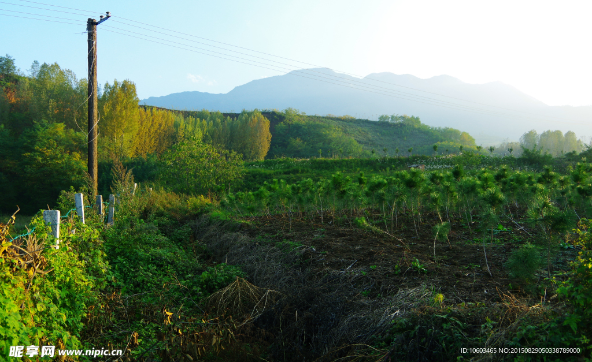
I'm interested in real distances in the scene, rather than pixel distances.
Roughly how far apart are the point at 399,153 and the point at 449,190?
159 feet

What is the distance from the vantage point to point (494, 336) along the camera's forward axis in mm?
2654

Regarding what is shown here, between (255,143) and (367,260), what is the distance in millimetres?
39436

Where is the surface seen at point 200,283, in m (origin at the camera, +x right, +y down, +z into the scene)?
(-1.67, 1.80, 5.43)

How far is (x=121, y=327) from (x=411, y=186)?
634 cm

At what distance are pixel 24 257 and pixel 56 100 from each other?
1433 inches

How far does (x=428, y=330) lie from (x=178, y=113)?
57.4 meters

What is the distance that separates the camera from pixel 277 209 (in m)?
13.3

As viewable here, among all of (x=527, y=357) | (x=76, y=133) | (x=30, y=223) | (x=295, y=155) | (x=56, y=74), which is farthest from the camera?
(x=295, y=155)

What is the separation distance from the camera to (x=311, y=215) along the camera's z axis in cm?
1001

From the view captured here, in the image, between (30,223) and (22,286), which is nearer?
(22,286)

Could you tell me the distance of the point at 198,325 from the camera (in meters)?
4.15

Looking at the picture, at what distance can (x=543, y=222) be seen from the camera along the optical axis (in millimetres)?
4191

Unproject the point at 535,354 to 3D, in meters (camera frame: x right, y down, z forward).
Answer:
(1.85, 1.34, 2.39)

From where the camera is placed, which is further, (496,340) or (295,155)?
(295,155)

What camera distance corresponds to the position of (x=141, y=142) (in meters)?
32.3

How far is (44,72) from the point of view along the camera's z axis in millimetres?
31938

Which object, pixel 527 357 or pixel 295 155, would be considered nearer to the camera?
pixel 527 357

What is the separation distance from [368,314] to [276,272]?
2.31m

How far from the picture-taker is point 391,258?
5.11m

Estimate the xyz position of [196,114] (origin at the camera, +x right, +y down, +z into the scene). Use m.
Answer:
(-18.30, -12.31, 56.84)

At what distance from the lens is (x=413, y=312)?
10.8 ft

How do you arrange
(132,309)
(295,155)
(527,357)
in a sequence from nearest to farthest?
(527,357)
(132,309)
(295,155)
